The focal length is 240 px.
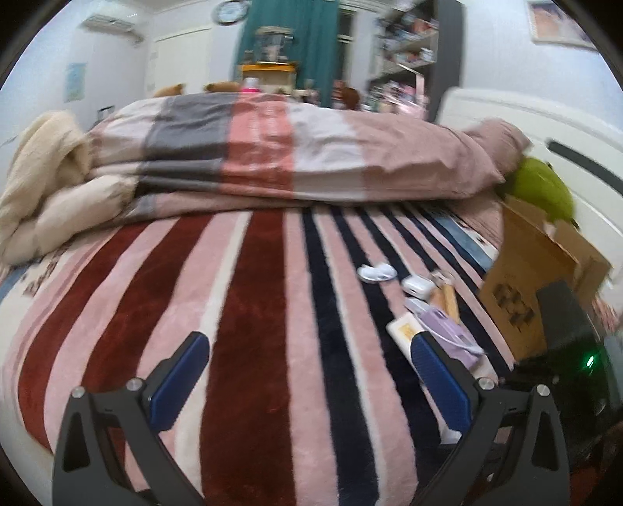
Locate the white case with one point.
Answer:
(405, 331)

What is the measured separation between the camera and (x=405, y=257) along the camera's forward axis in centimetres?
40.5

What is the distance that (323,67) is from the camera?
2.067 m

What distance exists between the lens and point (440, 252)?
440 mm

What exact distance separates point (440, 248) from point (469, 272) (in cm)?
8.8

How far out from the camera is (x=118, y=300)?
0.234 meters

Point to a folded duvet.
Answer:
[296,155]

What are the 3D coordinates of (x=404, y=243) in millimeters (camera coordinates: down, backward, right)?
(-39, -451, 188)

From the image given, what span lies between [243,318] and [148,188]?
1.285 feet

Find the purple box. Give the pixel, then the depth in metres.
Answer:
[448, 331], 0.218 metres

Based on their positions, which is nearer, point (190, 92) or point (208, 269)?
point (208, 269)

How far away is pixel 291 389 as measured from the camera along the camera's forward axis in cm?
19.0

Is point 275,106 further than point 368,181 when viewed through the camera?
Yes

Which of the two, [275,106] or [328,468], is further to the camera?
[275,106]

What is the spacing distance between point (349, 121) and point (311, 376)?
2.059ft

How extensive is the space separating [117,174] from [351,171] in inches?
21.12

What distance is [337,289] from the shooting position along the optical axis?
12.44 inches

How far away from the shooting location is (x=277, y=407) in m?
0.175

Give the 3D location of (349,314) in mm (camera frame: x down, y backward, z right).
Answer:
(61, -280, 47)

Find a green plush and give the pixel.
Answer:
(545, 190)

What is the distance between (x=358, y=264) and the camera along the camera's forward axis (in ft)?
1.216
